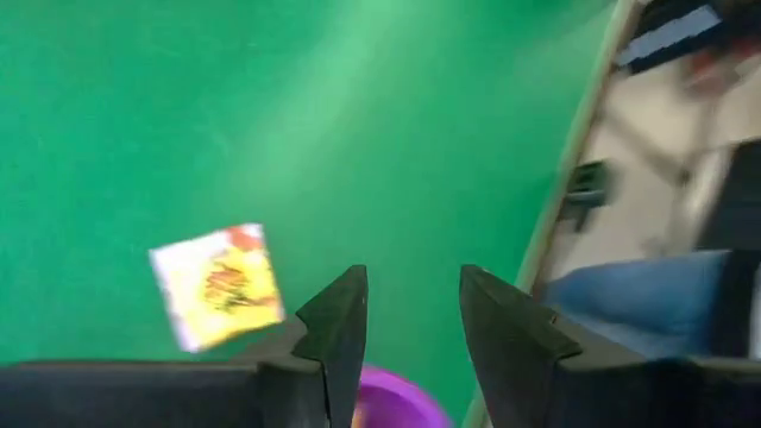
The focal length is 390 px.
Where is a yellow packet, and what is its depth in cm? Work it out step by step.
Position in the image: (219, 285)
Edge pixels: (203, 235), (233, 337)
Span in pixels = √((233 − 203)² + (337 − 235)²) = 106 px
Physical span ≈ 8.6 cm
Distance = focal length × physical span / span in pixels = 390 × 8.6 / 106 = 31.6 cm
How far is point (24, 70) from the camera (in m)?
0.27
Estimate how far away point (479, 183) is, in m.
0.42
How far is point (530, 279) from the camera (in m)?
0.45
